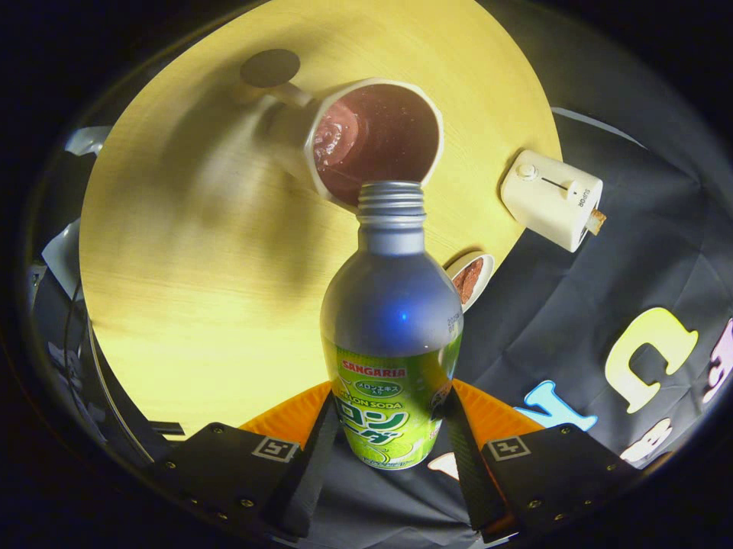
the soda bottle @ (390, 335) range from camera (centimeters):
8
the white cup @ (375, 140) camera depth (centimeters):
16
spatial distance the soda bottle @ (390, 335) to the white cup @ (375, 140) (centimeters):
16
measured depth of the surface at (271, 203) (centimeters):
22
depth order the cream-coloured toaster @ (553, 197) vs the round tabletop @ (203, 252) - farther:
cream-coloured toaster
viewer distance to the dark booth cloth @ (586, 320) (centimeters):
46
farther from lens, the surface at (392, 467) or the surface at (250, 287):
surface at (250, 287)
proximity winner the small white dish @ (471, 278) vs the surface at (402, 339):
surface at (402, 339)
